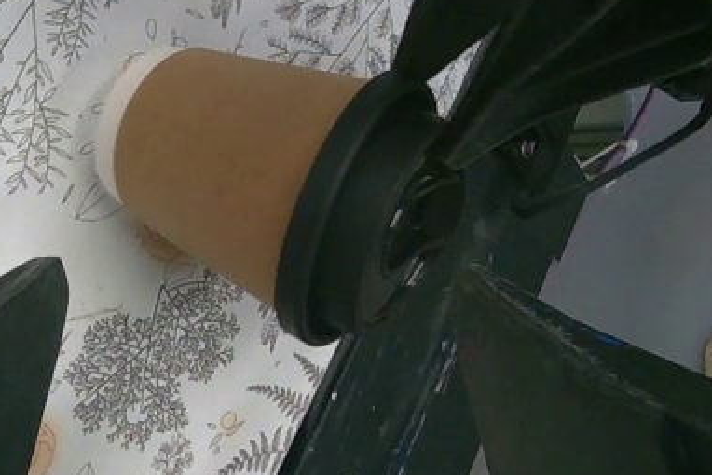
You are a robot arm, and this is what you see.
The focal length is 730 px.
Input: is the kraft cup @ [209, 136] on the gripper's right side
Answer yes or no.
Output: no
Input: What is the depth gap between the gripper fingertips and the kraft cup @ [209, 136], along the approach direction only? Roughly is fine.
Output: roughly 7 cm
